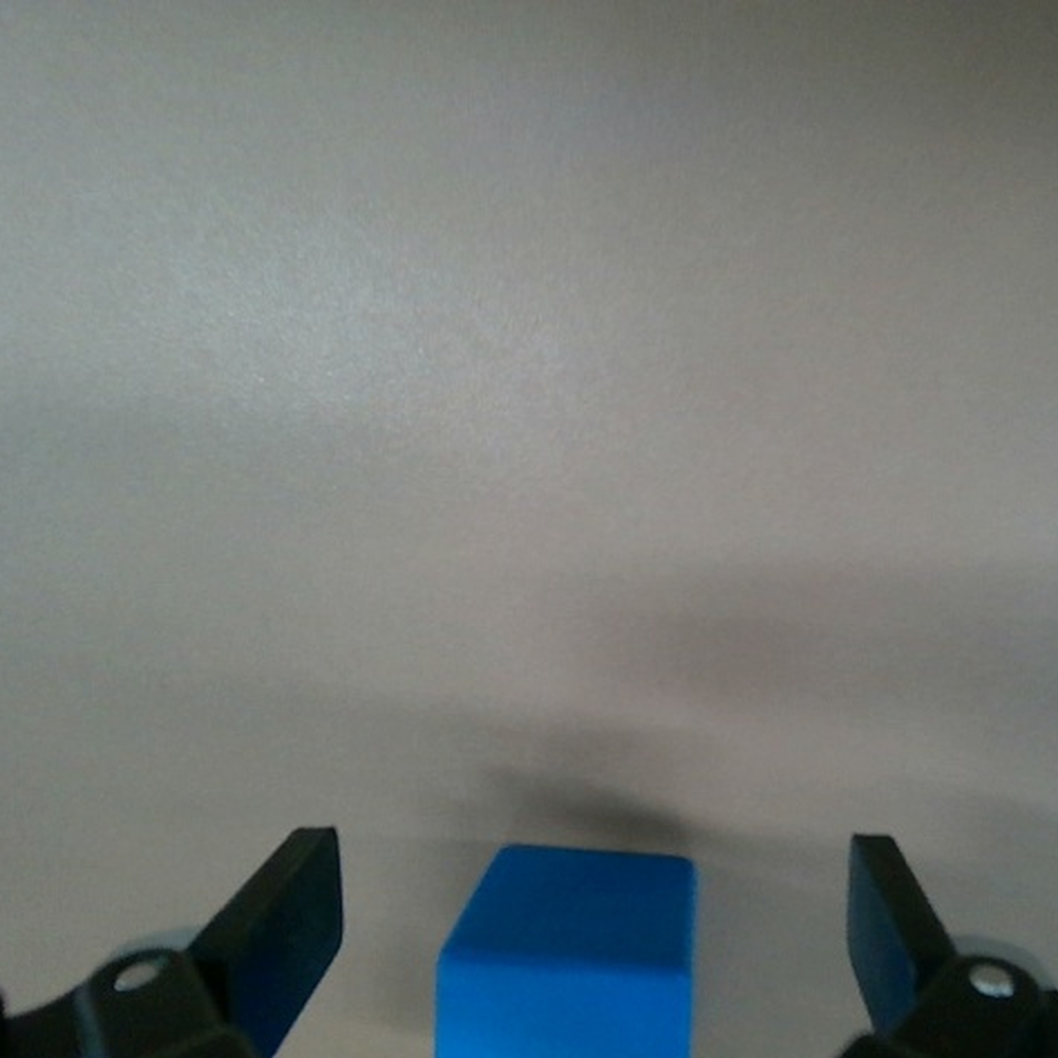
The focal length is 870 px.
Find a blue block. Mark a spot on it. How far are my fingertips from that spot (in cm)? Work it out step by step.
Where the fingertips would meet: pixel (604, 855), depth ≈ 16.4 cm
Blue block: pixel (571, 962), depth ≈ 16.0 cm
Forward = object depth - fingertip depth = 16.0 - 16.4 = -0.4 cm
Right of the fingertips ≈ -0.6 cm
Down from the fingertips ≈ 1.9 cm
Straight-line distance = √(forward² + right² + down²) = √((-0.4)² + (-0.6)² + 1.9²) = 2.0 cm
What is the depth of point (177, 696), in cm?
21.2
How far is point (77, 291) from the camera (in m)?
0.206
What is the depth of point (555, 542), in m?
0.204
